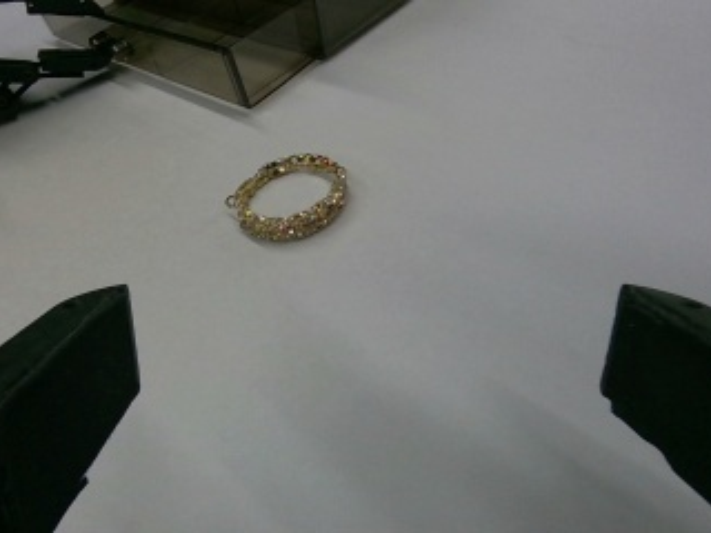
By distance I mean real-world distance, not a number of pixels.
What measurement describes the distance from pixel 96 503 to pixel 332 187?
126mm

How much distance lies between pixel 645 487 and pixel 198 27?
330 millimetres

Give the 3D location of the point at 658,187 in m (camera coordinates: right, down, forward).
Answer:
(0.101, -0.026, 0.168)

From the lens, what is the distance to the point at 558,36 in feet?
0.79

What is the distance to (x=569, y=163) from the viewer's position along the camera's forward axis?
7.16 inches

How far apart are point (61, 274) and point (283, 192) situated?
94 millimetres

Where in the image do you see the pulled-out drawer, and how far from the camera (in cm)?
[221, 52], 21.5 cm

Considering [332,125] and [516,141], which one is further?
[332,125]

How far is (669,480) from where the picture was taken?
111 millimetres

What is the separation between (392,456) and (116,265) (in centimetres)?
12.7

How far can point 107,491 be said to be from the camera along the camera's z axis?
4.91 inches

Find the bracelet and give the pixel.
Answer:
(292, 198)

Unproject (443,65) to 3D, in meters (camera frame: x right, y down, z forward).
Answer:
(0.042, -0.099, 0.239)

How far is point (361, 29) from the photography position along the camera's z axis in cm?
27.0

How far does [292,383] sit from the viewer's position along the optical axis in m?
0.14

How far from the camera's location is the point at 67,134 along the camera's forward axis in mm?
254

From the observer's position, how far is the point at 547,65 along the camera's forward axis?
0.23 metres

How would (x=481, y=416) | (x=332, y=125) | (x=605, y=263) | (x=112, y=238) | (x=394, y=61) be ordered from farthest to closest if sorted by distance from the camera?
(x=394, y=61)
(x=332, y=125)
(x=112, y=238)
(x=605, y=263)
(x=481, y=416)

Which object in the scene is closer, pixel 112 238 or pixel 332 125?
pixel 112 238
